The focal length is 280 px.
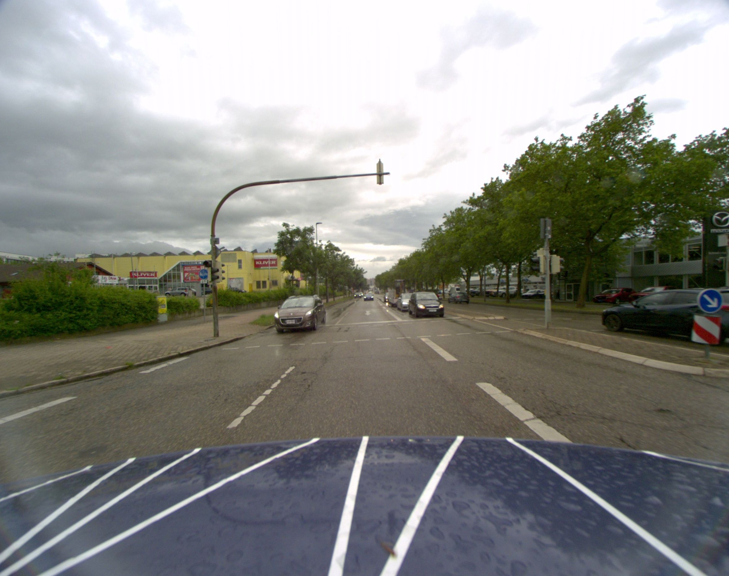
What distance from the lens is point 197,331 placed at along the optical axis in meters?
13.1

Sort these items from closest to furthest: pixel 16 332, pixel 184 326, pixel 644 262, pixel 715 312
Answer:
1. pixel 715 312
2. pixel 16 332
3. pixel 184 326
4. pixel 644 262

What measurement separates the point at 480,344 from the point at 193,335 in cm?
1160

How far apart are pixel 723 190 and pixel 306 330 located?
76.4ft

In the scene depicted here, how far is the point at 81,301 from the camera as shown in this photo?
437 inches

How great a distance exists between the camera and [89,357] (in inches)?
318

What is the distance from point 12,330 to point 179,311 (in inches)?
323

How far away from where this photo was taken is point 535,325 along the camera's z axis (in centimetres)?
1263

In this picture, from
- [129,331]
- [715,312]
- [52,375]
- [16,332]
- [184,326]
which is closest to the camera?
[715,312]

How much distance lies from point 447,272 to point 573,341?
42.4 meters

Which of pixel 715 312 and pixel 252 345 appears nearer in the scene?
pixel 715 312

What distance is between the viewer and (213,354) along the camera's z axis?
866 cm

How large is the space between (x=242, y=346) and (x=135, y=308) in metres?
7.55

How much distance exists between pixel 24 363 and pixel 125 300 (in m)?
6.18

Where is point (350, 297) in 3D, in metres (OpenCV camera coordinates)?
(-3.54, 2.57, 71.97)

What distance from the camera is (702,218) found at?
16798 millimetres

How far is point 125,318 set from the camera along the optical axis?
13.0m

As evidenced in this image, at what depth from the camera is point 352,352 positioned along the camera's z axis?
801cm

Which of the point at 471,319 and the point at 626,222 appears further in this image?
the point at 626,222

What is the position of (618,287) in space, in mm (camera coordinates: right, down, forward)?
(28254, -28, 30891)

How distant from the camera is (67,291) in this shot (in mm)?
11143

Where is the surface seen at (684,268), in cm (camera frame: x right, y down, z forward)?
(2958, -180, 2571)

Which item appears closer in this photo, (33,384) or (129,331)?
(33,384)
